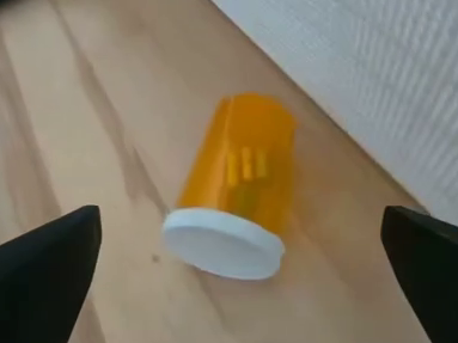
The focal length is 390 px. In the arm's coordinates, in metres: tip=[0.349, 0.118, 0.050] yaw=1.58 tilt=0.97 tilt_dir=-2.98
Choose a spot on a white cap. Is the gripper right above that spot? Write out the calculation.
White cap: at (218, 240)
Spot straight below the gripper: (252, 259)
Error right in the picture ≈ -0.011 m
Error up in the picture ≈ 0.006 m
Picture right, in the arm's axes = (cos(yaw), sin(yaw)) = (cos(1.58), sin(1.58)) = (-0.009, 1.000)
Picture up, in the arm's axes = (-sin(yaw), cos(yaw)) = (-1.000, -0.009)
Move = error right × picture right + error up × picture up = -0.011 × (-0.009, 1.000) + 0.006 × (-1.000, -0.009) = (-0.006, -0.011) m
Goal = tip + move = (0.349, 0.118) + (-0.006, -0.011) = (0.343, 0.107) m
Distance to move = √((-0.006)² + (-0.011)²) = 0.013 m
Lined up (within 0.02 m)? 0.013 < 0.02, so yes
